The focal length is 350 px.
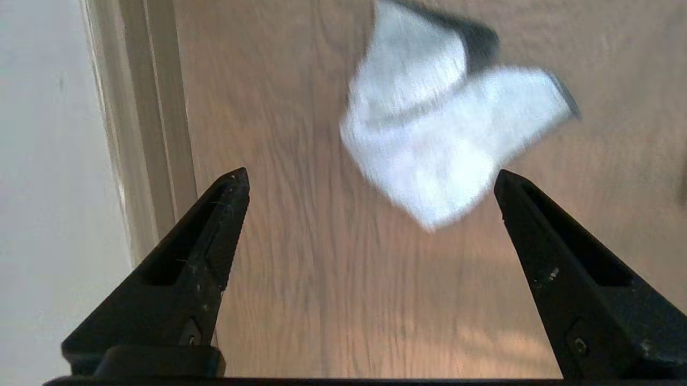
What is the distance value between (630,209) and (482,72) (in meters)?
0.15

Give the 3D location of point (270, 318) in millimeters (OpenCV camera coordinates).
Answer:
(-73, 119, 351)

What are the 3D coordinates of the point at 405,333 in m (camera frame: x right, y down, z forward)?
(0.060, 0.128, 0.334)

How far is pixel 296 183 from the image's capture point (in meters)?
0.30

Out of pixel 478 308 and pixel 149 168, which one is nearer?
pixel 149 168

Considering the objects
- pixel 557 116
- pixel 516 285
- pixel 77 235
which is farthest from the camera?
pixel 516 285

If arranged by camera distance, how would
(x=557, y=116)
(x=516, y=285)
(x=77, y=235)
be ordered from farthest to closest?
(x=516, y=285) > (x=557, y=116) > (x=77, y=235)

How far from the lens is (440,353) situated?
33.4 cm

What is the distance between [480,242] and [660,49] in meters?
0.18

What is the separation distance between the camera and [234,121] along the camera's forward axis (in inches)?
11.62

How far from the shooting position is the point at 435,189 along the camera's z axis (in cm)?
24.8

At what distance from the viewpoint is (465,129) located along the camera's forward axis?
0.763ft

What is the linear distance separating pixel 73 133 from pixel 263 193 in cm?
14.0

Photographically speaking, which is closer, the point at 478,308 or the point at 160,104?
the point at 160,104

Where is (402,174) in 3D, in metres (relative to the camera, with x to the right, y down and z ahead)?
(0.043, -0.018, 0.257)

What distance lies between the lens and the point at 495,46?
242 millimetres

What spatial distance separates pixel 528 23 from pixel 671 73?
0.10 metres

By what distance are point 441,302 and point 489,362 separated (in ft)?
0.26

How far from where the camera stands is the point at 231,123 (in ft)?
0.97

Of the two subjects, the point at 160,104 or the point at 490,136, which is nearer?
the point at 490,136

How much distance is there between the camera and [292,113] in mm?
284

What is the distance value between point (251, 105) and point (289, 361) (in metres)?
0.26

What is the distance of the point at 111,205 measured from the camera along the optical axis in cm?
24.3
